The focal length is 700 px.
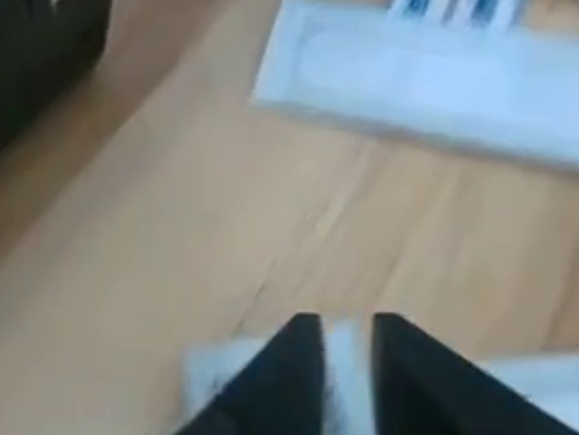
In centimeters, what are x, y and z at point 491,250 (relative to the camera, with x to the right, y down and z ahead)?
(4.3, 0.7, 14.7)

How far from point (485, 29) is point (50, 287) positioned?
0.401ft

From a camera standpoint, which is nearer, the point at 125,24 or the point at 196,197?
the point at 196,197

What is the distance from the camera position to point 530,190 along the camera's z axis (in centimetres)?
15.5

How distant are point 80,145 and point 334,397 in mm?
76

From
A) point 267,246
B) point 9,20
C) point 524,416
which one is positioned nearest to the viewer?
point 524,416

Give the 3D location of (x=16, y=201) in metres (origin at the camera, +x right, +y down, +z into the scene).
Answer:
(-0.056, -0.003, 0.144)

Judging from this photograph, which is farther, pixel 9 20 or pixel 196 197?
pixel 196 197

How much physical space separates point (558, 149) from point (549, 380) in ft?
0.183

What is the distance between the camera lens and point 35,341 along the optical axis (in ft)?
0.424

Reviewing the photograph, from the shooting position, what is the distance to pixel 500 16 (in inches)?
7.15

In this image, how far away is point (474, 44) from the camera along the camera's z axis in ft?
0.576

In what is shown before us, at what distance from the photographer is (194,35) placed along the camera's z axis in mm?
171

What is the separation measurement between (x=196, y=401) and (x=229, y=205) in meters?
0.042

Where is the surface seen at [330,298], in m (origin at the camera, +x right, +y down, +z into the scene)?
(0.008, 0.016, 0.139)

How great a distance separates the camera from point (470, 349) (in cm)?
13.5

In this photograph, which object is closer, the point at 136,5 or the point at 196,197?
the point at 196,197

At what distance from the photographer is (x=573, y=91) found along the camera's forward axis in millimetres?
170

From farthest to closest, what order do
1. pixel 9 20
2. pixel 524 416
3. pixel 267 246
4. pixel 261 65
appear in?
pixel 261 65
pixel 267 246
pixel 9 20
pixel 524 416

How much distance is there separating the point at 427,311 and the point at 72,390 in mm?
69

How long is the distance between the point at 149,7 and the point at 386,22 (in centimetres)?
6.0

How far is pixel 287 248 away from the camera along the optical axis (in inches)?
5.64

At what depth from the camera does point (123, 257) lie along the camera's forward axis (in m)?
0.139
